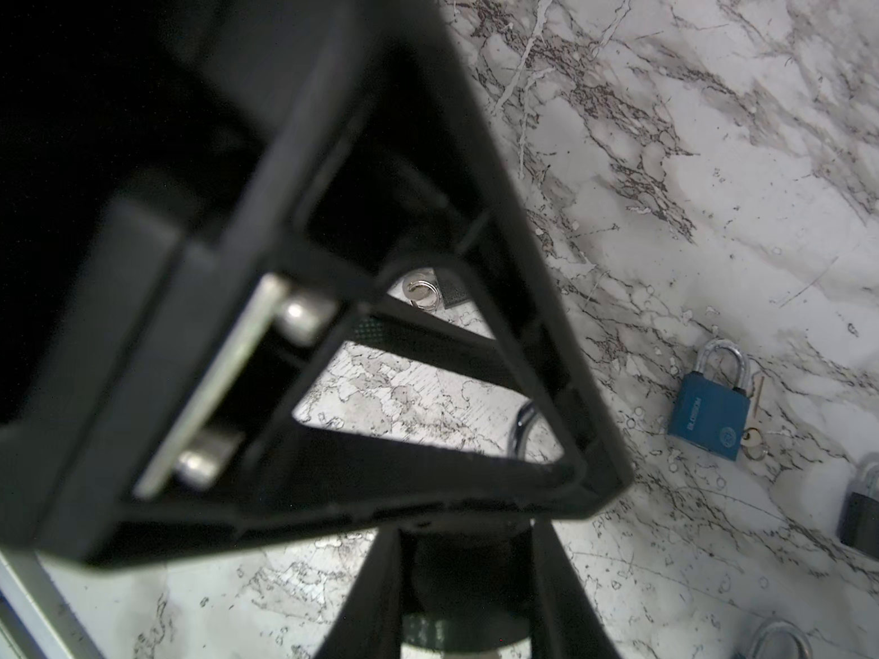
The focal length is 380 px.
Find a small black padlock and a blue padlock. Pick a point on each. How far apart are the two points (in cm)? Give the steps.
Small black padlock: pixel (877, 527), depth ≈ 20.7 cm
Blue padlock: pixel (709, 417), depth ≈ 20.8 cm
Gap across the image ≈ 10.9 cm
Depth gap = 20.8 − 20.7 = 0.1 cm
Straight-line distance = √(gap across the image² + depth gap²) = √(10.9² + 0.1²) = 10.9 cm
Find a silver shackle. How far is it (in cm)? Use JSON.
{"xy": [712, 344], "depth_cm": 22.0}
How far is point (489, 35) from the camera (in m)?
0.25
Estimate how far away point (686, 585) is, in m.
0.21
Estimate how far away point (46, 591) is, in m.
0.19
